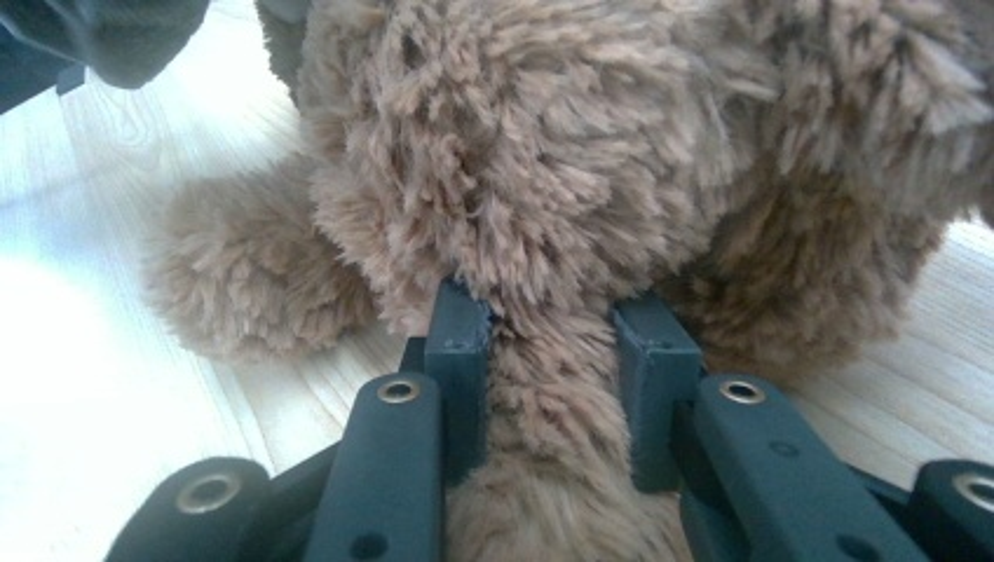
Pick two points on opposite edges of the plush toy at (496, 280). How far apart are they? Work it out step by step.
True size ≈ 17.5 cm
Edges: (151, 280), (915, 280)
Size in pixels = 915 - 151 = 764 px
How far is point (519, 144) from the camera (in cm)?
8.2
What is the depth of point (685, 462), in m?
0.073
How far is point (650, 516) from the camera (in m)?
0.078
